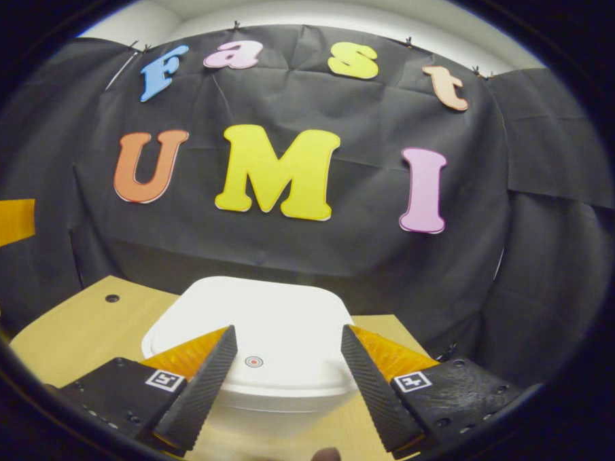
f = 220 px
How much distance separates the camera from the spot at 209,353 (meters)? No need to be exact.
0.09 m.
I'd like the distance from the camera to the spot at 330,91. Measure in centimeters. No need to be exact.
58 cm.
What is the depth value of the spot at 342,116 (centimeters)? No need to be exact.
59 cm.
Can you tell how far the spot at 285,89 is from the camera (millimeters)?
573 mm.
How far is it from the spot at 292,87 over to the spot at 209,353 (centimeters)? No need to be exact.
78 cm.
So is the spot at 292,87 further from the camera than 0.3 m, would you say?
Yes.
